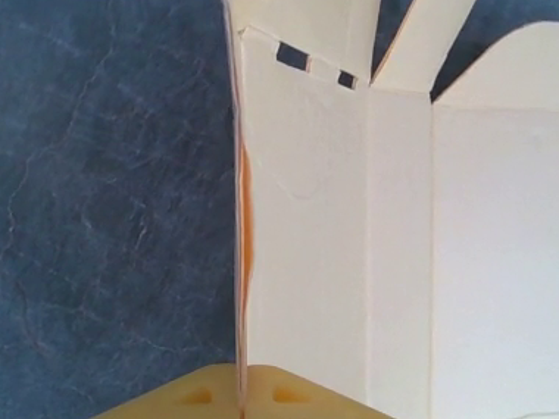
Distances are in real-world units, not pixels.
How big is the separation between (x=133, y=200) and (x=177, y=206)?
16 mm

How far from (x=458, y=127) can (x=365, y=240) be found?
0.062 meters

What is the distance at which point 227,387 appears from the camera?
0.084 m

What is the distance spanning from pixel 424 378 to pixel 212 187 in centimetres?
11.5

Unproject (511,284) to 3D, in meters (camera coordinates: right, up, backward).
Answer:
(0.096, -0.031, -0.251)

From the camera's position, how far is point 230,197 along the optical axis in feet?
0.705

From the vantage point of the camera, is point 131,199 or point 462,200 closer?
point 131,199

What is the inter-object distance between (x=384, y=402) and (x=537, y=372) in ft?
0.254

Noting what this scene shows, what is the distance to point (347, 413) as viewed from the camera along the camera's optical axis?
2.97 inches

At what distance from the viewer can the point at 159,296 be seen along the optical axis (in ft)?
0.691

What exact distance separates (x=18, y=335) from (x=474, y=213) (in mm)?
180

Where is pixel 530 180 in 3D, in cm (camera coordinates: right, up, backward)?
(10.4, 1.3, -24.8)

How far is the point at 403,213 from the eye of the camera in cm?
22.6

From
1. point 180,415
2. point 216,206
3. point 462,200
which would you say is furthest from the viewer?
point 462,200

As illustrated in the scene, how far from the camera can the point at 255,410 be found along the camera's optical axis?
0.076 metres

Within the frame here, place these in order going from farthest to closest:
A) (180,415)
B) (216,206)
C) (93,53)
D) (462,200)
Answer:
1. (462,200)
2. (216,206)
3. (93,53)
4. (180,415)

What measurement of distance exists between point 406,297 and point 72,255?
127 mm

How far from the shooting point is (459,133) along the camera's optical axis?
0.768ft

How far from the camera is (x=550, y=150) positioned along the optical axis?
25.0cm

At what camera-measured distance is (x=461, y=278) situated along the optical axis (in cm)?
24.2

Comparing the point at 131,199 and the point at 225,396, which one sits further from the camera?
the point at 131,199

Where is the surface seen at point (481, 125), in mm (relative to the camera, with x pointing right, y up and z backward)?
(81, 34, -237)
